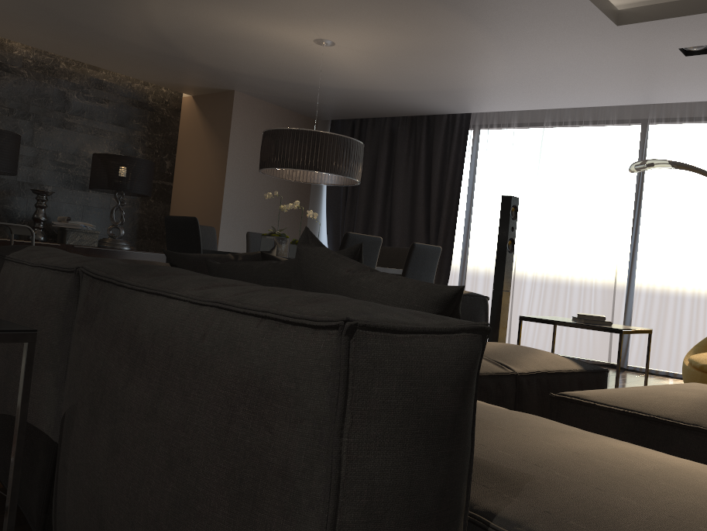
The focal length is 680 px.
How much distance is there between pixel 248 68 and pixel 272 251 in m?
4.13

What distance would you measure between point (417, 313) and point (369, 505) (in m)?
0.28

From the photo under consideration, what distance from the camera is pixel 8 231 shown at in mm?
6898

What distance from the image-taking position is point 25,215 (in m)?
6.99

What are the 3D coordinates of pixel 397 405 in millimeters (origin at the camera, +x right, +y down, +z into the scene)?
(55, 174, 850)

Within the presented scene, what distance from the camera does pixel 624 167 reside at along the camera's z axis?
21.5ft

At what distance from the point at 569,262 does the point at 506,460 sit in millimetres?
6006

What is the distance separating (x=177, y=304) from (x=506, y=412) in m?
0.85

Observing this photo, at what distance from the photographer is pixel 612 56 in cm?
489

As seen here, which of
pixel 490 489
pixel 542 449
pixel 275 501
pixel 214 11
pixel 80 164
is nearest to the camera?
pixel 275 501

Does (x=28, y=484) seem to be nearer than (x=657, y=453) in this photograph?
No

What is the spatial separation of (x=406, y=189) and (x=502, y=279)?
4033 millimetres

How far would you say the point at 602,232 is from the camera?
6.65m

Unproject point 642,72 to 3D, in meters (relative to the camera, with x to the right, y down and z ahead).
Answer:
(2.28, -1.53, 5.16)

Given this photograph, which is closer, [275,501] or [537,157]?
[275,501]

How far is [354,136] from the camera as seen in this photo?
839 centimetres

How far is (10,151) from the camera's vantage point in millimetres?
6288

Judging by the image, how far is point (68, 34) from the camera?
617cm

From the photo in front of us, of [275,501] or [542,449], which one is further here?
[542,449]

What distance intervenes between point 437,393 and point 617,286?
20.3 feet

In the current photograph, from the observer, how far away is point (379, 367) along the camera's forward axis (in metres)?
0.84

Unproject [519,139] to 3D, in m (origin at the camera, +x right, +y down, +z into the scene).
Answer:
(1.81, -1.37, 7.29)

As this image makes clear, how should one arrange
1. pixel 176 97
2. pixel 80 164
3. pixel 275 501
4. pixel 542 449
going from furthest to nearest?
pixel 176 97 → pixel 80 164 → pixel 542 449 → pixel 275 501
